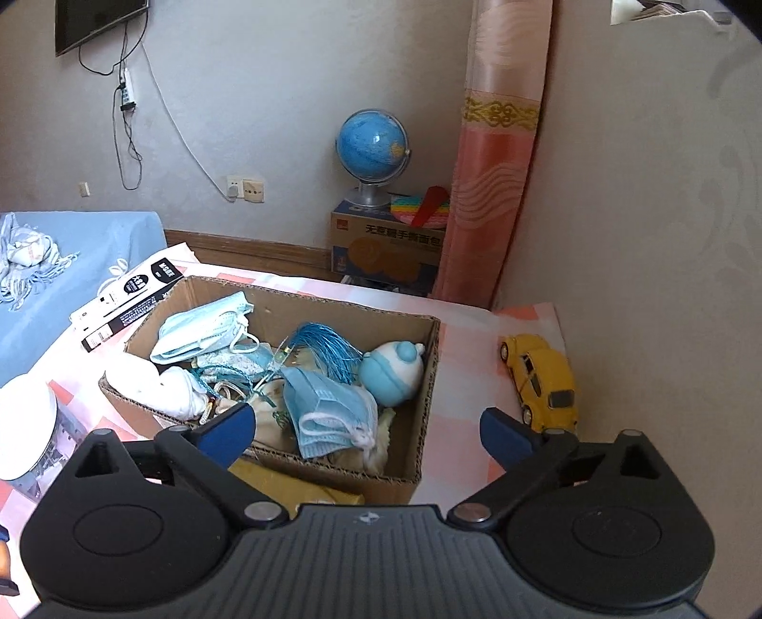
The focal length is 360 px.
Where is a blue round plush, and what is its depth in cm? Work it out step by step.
Location: (389, 376)
Opposite edges: (389, 407), (391, 342)
Size in pixels = √((391 - 389)² + (407 - 342)²) = 65 px
Actual size ≈ 4.8 cm
Distance = focal length · actual size / size in pixels = 360 · 4.8 / 65 = 26.6 cm
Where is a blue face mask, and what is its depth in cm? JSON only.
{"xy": [329, 410], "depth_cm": 17.9}
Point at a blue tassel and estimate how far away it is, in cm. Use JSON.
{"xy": [324, 350], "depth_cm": 28.2}
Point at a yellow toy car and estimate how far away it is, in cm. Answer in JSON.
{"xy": [541, 379], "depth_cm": 26.6}
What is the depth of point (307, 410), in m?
0.18
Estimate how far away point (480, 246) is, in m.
0.73
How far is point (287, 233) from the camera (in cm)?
132.3
